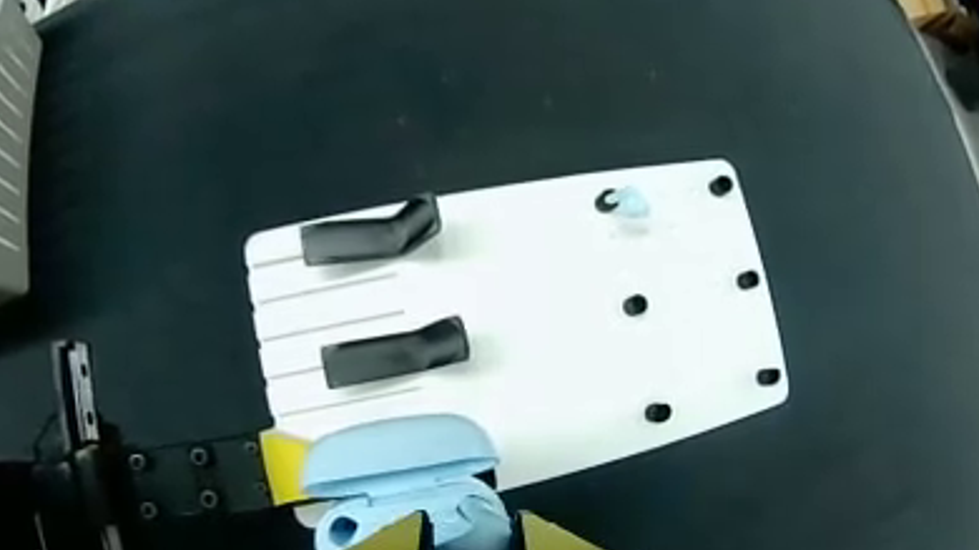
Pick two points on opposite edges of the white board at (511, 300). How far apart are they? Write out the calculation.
Real size ≈ 15.7 cm
Endpoints: (493, 190), (542, 477)
Apparent size = √((542 − 493)² + (477 − 190)²) = 291 px
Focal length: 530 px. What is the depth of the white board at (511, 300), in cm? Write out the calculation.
Depth = focal length × real size ÷ apparent size = 530 × 15.7 ÷ 291 = 28.6 cm
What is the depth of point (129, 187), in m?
0.27
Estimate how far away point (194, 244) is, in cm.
27.1
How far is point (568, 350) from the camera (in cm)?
27.7
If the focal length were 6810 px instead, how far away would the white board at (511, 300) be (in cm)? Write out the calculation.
Depth = focal length × real size ÷ apparent size = 6810 × 15.7 ÷ 291 = 367.4 cm
